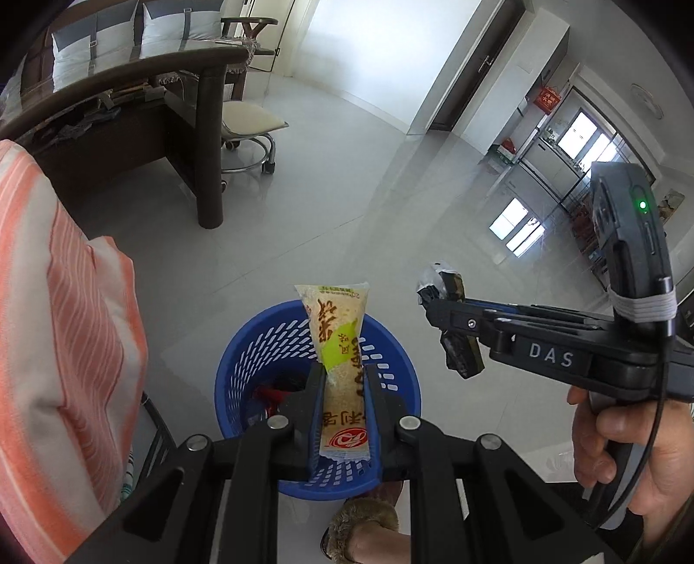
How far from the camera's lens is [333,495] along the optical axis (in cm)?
22.3

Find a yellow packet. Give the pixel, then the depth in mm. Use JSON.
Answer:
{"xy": [343, 347], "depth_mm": 115}

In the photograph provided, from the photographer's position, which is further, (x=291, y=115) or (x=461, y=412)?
(x=291, y=115)

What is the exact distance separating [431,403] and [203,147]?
81.8 cm

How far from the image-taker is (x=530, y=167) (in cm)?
313.0

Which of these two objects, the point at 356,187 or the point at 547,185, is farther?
the point at 547,185

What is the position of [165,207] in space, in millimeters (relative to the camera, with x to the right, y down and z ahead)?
(-531, -278, 635)

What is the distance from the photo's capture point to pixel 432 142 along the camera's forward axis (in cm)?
180.7

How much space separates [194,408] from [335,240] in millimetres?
596

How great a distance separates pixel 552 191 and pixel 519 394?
13.890 feet

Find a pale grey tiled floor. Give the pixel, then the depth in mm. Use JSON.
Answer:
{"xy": [347, 208], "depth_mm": 895}

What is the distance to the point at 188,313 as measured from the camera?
517 millimetres

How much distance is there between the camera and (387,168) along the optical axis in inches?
47.31

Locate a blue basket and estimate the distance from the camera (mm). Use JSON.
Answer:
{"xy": [390, 360], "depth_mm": 367}

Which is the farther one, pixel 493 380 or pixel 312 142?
pixel 312 142

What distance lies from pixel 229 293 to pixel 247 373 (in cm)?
26.0

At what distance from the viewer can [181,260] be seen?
57.2 cm

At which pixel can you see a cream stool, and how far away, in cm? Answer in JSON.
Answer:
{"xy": [250, 124], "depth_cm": 63.6}

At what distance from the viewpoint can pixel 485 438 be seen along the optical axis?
0.203 feet

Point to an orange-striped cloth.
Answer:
(56, 329)

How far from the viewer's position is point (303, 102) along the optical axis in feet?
4.828

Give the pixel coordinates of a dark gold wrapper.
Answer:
[459,347]

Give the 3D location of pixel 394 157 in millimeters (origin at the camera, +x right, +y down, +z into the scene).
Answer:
(290, -801, 1324)
